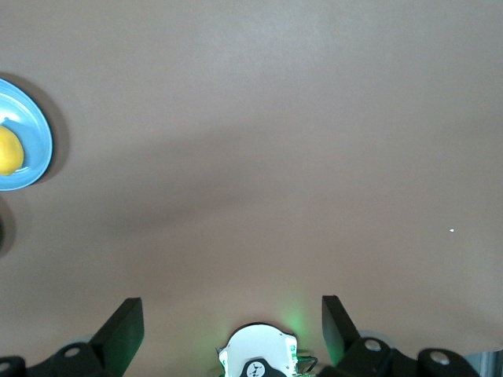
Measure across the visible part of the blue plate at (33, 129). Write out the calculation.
Actual size ~ 15.8 cm
Edges: (26, 95), (26, 185)
Size in the image = 185 - 95 = 90 px
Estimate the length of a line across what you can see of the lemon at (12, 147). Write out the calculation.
Actual size ~ 6.9 cm
Edges: (12, 132), (12, 173)
Size in the image = 173 - 132 = 41 px
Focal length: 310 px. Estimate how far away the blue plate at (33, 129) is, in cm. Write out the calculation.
Depth = focal length * actual size / size in the image = 310 * 15.8 / 90 = 54.4 cm
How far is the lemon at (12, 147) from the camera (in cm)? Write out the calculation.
Depth = focal length * actual size / size in the image = 310 * 6.9 / 41 = 52.2 cm
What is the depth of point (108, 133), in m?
0.542
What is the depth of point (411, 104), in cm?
55.6
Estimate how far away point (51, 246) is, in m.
0.609
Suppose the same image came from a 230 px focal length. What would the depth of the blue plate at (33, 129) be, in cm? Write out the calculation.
Depth = focal length * actual size / size in the image = 230 * 15.8 / 90 = 40.4 cm
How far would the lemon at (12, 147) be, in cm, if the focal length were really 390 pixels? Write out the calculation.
Depth = focal length * actual size / size in the image = 390 * 6.9 / 41 = 65.6 cm
